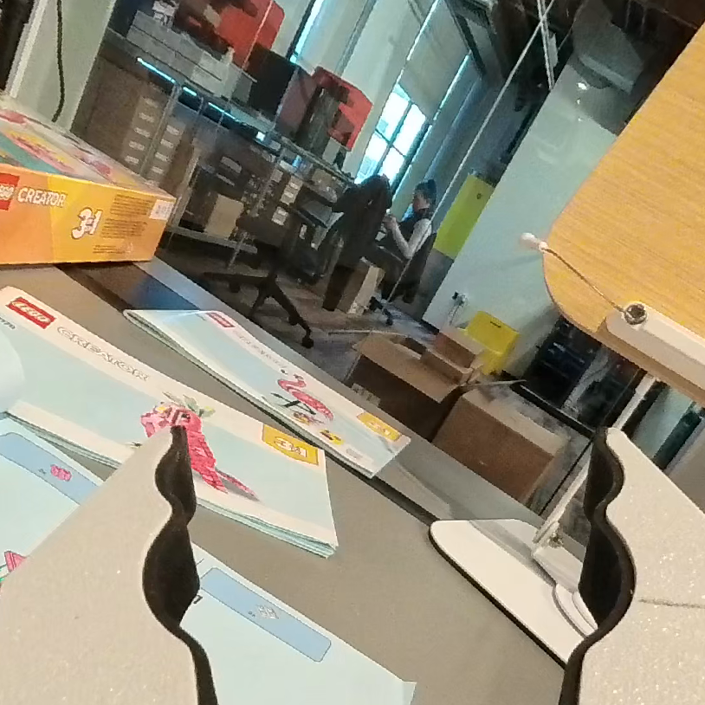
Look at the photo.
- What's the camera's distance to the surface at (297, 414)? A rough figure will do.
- 19 inches
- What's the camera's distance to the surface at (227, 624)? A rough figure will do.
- 9 inches
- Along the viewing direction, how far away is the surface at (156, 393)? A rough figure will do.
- 15 inches
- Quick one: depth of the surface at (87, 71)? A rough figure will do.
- 142 inches
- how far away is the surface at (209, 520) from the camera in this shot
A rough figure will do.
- 12 inches
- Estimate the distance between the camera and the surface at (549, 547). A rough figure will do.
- 18 inches
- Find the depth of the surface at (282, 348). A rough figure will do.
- 25 inches
